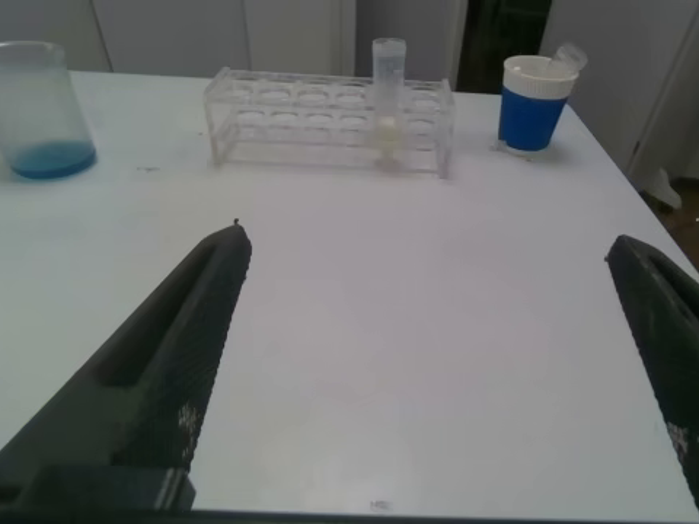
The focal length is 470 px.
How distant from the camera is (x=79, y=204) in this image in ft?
1.438

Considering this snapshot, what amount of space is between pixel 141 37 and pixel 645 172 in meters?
1.693

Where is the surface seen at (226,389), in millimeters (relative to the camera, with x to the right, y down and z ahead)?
(-73, 77, 289)

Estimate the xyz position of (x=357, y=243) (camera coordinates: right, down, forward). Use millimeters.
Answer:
(8, -15, 396)

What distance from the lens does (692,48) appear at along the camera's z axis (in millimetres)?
1329

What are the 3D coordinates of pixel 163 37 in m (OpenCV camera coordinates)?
(-0.509, -0.621, 1.352)

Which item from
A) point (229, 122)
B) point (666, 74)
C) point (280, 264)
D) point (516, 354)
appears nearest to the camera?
point (516, 354)

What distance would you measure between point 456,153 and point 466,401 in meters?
0.321

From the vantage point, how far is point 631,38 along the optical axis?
1352 mm

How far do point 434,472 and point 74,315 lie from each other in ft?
0.850

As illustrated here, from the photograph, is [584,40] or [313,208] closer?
[313,208]

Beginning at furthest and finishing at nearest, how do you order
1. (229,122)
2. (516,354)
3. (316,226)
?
(229,122) > (316,226) > (516,354)

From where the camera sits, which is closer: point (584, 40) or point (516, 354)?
point (516, 354)

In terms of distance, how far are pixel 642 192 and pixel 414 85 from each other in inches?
63.01

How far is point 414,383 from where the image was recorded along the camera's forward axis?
0.291 meters

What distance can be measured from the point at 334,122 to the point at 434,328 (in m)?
0.252

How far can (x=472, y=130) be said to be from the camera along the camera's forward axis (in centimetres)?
57.0

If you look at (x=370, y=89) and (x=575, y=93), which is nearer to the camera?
(x=370, y=89)

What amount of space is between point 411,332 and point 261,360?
0.330 feet

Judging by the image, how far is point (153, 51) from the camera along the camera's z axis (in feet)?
4.526

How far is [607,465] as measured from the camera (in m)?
0.247

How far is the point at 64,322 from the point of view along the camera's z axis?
1.083ft

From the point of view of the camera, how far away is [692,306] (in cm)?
8.7
